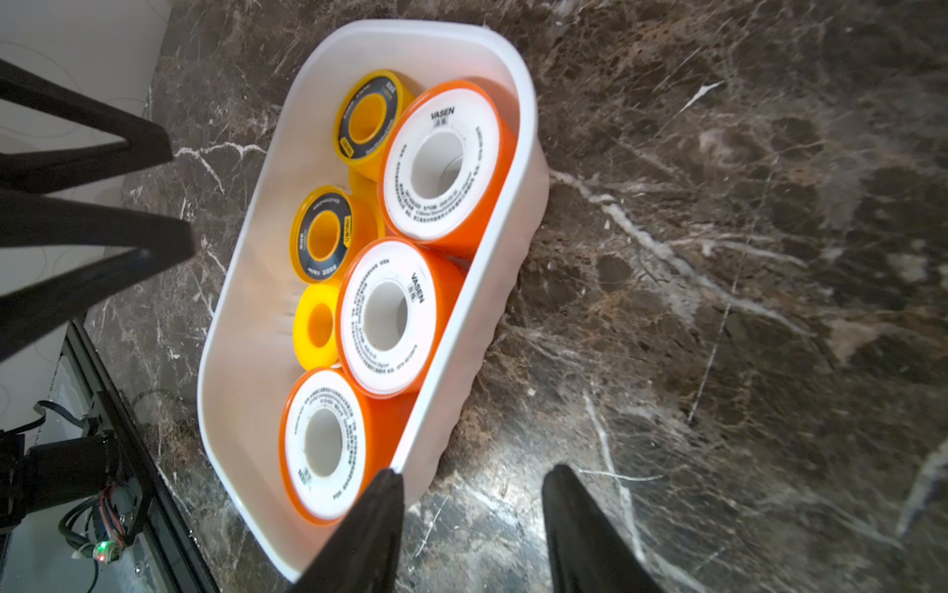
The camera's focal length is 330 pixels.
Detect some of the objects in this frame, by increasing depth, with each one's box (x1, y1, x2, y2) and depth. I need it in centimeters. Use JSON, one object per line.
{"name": "orange white tape roll", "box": [379, 81, 516, 258], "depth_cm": 16.4}
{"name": "orange white tape roll", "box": [336, 238, 463, 398], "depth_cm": 17.0}
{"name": "orange white tape roll", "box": [279, 369, 415, 526], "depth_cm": 17.7}
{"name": "yellow tape spool", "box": [333, 70, 415, 181], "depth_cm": 19.9}
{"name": "yellow tape spool", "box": [289, 186, 380, 286], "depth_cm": 20.4}
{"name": "yellow tape spool", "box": [293, 283, 339, 371], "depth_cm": 22.2}
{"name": "white plastic bin", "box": [198, 20, 549, 581], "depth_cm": 22.5}

